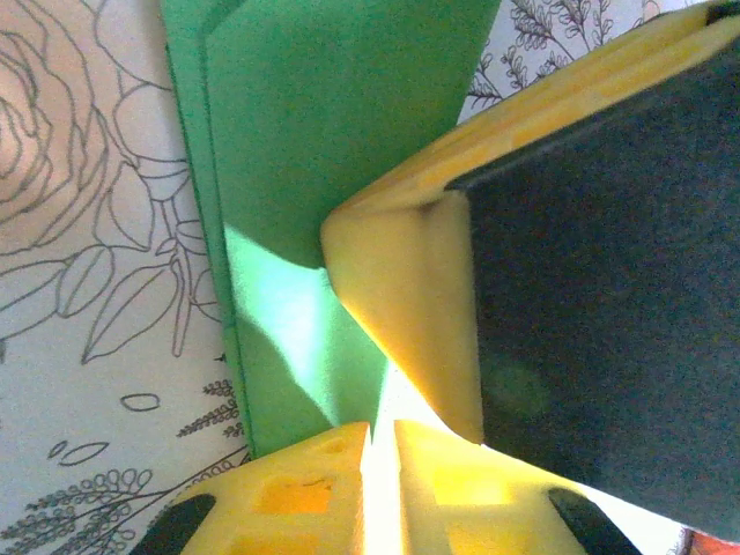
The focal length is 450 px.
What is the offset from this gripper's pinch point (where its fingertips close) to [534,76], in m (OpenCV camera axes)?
(0.037, -0.082, 0.013)

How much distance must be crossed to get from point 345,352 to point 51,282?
0.164 ft

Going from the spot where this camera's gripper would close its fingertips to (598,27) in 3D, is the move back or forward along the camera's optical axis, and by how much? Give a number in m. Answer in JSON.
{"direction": "forward", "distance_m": 0.023}

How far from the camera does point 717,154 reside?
0.037 meters

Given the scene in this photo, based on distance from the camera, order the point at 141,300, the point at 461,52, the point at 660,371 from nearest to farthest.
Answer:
the point at 660,371 → the point at 141,300 → the point at 461,52

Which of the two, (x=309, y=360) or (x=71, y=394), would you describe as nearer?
(x=71, y=394)

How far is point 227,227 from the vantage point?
0.072 m

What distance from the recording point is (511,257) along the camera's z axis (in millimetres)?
47

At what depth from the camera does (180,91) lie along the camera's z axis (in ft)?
0.213

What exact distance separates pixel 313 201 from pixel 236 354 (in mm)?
30

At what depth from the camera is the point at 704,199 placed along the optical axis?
0.039 metres

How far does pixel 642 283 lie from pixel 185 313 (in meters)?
0.063

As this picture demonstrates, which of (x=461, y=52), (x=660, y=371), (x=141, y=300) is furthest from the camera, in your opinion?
(x=461, y=52)

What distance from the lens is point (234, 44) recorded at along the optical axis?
6.7 cm

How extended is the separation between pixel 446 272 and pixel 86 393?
0.183 ft

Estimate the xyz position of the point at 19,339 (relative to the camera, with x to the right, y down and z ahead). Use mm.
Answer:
(-48, 8, 60)

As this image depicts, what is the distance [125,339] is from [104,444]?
1.7 centimetres

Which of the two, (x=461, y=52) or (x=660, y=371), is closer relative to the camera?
(x=660, y=371)

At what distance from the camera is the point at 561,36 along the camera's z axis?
109mm

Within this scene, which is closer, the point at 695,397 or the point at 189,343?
the point at 695,397

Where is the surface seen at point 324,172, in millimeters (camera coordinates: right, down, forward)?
(-9, -18, 79)

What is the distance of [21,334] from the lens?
6.0 centimetres

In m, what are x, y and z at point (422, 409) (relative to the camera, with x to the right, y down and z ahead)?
(0.011, 0.031, 0.105)

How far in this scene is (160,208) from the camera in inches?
2.65

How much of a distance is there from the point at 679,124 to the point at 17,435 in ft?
0.284

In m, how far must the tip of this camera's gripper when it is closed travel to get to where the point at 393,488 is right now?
0.018

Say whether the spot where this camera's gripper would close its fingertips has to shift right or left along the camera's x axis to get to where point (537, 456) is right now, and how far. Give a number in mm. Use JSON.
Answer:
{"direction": "right", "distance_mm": 19}
